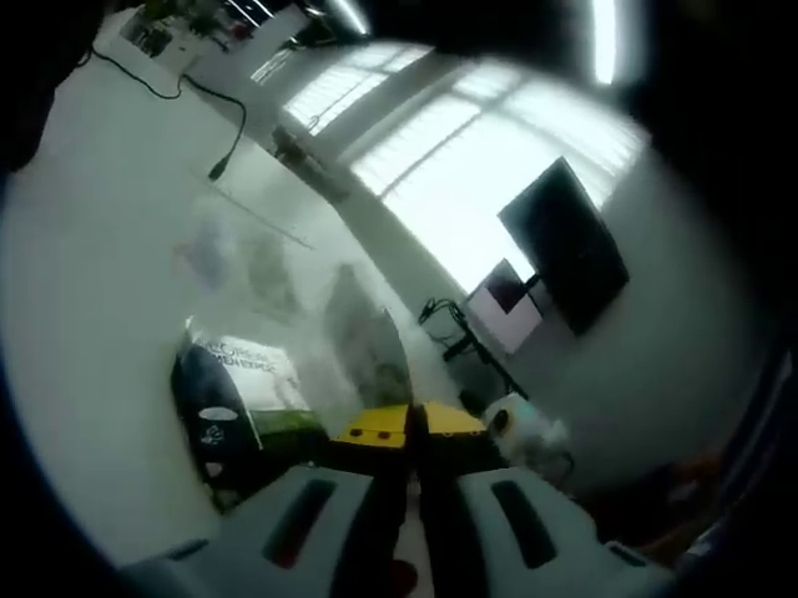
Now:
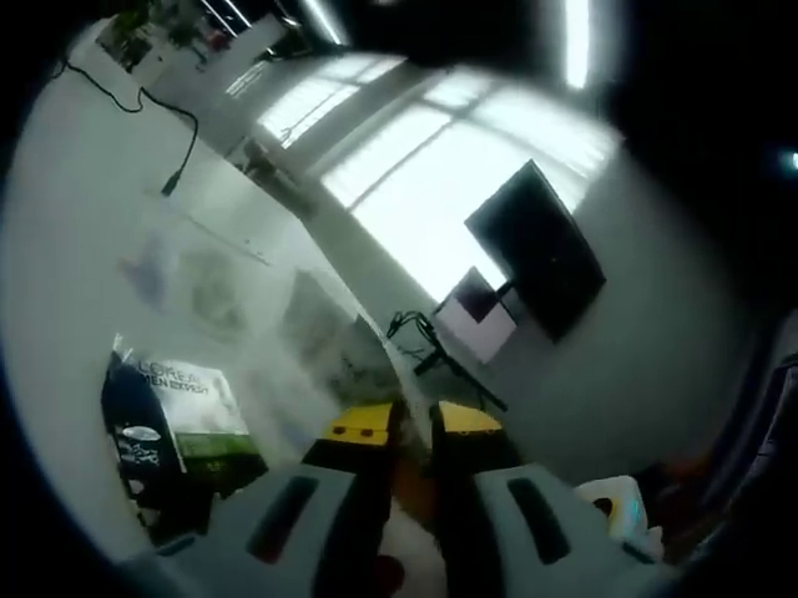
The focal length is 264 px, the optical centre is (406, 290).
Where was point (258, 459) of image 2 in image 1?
[323, 434]
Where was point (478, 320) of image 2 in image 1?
[506, 311]
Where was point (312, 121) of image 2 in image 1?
[340, 109]
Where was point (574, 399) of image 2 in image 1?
[593, 393]
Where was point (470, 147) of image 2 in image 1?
[500, 139]
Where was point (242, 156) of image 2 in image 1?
[271, 142]
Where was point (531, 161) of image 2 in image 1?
[562, 157]
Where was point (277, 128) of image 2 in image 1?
[304, 116]
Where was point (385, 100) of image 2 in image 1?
[414, 89]
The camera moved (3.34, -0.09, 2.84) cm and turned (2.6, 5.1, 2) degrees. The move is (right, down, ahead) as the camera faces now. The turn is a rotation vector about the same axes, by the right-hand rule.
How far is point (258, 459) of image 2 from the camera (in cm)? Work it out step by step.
Match in image 1: (323, 434)
Lens distortion: too large to triangulate
Depth by eye ≈ 14.9 cm
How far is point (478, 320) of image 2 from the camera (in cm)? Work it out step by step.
Match in image 1: (506, 311)
Lens distortion: small
Without the rotation = (506, 311) rotated by (-2.6, -5.1, -2) degrees = (481, 319)
Shift in x = 481 - 478 = 3 px, too small to triangulate
Depth by eye ≈ 94.8 cm
